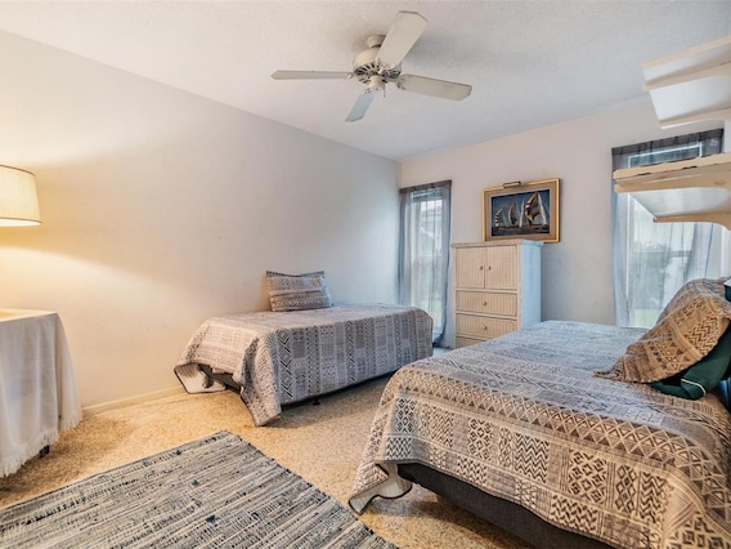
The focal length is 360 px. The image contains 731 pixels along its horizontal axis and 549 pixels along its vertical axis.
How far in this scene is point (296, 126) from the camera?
12.1 feet

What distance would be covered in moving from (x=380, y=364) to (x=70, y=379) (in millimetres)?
2069

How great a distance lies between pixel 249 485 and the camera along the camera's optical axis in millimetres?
1663

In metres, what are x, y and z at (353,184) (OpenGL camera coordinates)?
(-0.15, 1.07, -4.31)

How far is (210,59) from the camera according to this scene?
244 cm

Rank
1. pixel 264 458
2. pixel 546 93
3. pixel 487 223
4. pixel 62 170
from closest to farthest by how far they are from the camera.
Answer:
pixel 264 458 < pixel 62 170 < pixel 546 93 < pixel 487 223

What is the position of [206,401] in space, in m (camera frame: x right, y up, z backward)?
(-1.22, -0.97, -2.71)

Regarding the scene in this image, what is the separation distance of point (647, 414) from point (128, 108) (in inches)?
134

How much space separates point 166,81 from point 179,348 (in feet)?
6.93

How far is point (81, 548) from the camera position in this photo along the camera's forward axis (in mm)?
1275

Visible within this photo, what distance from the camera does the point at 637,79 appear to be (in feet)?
9.02

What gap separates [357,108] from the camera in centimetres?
251

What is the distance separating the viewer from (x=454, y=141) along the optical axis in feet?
13.5

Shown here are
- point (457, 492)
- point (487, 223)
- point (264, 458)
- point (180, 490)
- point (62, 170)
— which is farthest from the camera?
point (487, 223)

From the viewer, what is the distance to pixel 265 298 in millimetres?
3467

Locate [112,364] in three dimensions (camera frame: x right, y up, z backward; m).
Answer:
(-1.84, -0.65, -2.55)

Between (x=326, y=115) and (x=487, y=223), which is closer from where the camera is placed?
(x=326, y=115)

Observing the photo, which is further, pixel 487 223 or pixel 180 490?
pixel 487 223

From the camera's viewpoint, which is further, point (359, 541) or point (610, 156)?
point (610, 156)

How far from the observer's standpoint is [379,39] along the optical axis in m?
2.13

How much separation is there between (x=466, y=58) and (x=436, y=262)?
2.46 m

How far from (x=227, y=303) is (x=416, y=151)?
9.55ft

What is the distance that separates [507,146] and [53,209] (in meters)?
4.07
